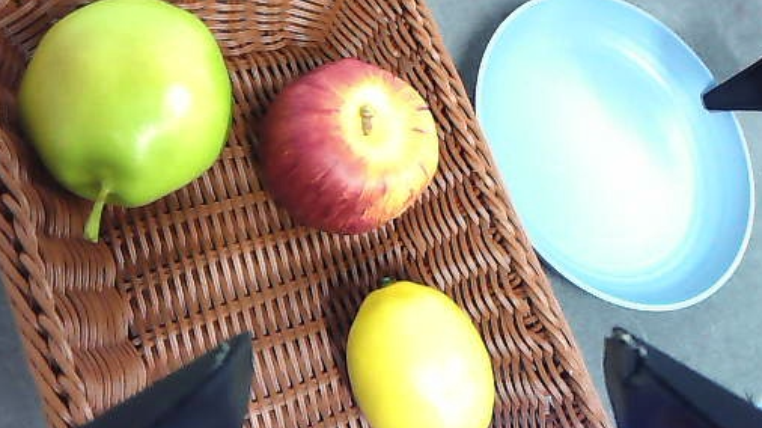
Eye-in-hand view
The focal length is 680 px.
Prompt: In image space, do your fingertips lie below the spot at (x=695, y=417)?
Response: No.

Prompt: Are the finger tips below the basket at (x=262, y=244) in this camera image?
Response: Yes.

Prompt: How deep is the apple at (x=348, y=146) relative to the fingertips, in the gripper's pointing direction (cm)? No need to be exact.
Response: Still 14 centimeters.

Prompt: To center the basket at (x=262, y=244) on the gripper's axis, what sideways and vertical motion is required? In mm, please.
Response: It's 77 millimeters left and 50 millimeters down in the gripper's frame.

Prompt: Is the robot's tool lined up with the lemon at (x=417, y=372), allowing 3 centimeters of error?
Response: no

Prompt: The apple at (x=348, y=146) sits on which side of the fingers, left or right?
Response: Left, no doubt.

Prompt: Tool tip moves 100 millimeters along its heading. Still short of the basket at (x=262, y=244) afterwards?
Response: yes

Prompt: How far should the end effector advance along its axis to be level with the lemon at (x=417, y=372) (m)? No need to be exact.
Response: 0.11 meters.

